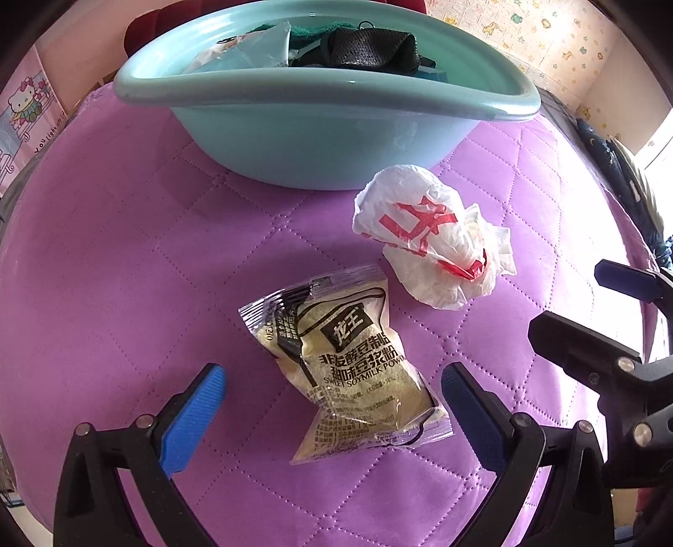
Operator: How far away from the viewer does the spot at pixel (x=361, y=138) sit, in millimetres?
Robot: 88
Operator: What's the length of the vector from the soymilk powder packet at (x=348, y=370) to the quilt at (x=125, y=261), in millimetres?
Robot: 152
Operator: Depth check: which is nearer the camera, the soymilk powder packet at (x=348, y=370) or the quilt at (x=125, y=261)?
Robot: soymilk powder packet
